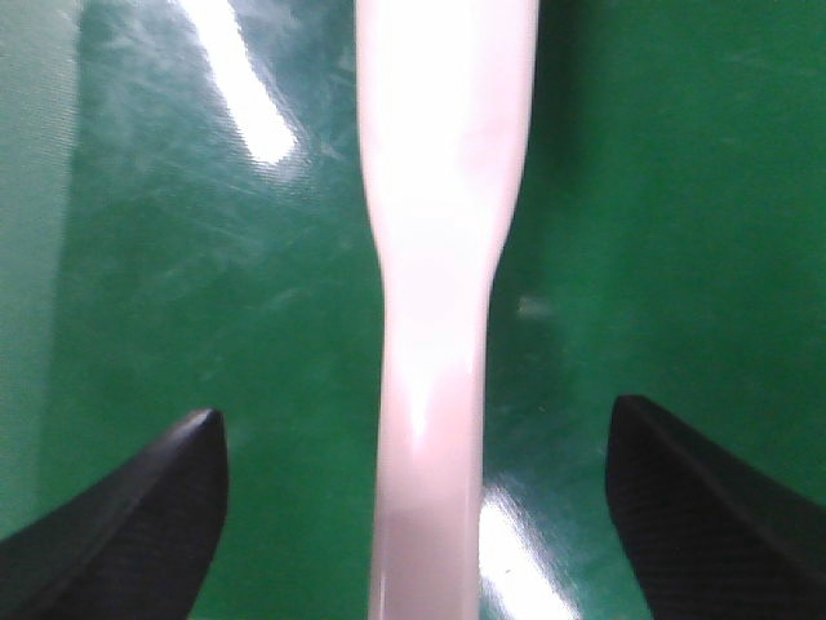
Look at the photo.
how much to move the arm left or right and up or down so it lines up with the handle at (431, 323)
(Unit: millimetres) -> 4 mm right; 14 mm up.
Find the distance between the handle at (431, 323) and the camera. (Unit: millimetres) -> 140 mm.
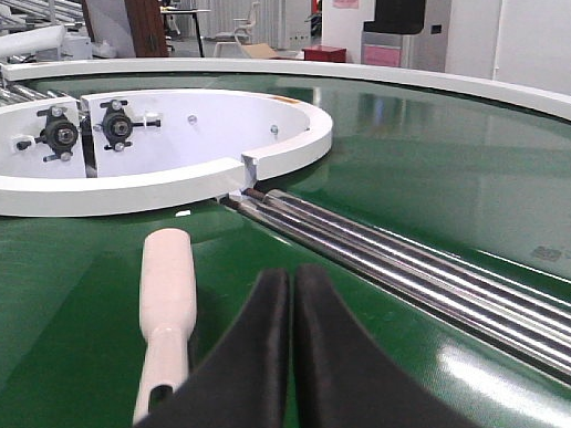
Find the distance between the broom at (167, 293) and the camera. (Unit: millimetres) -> 371 mm.
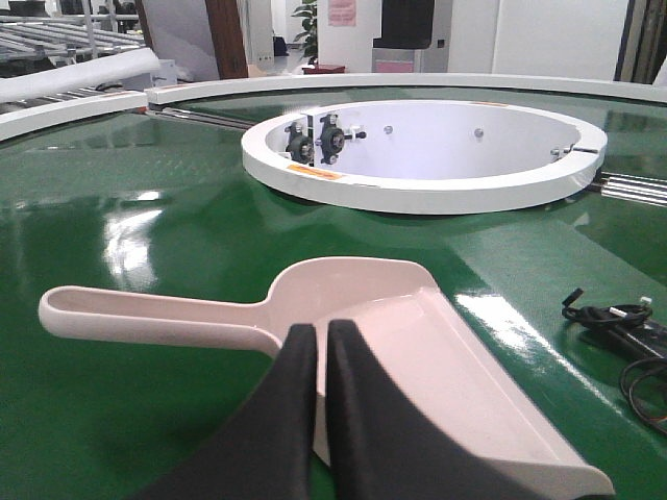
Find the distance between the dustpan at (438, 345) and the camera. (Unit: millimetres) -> 388 mm.
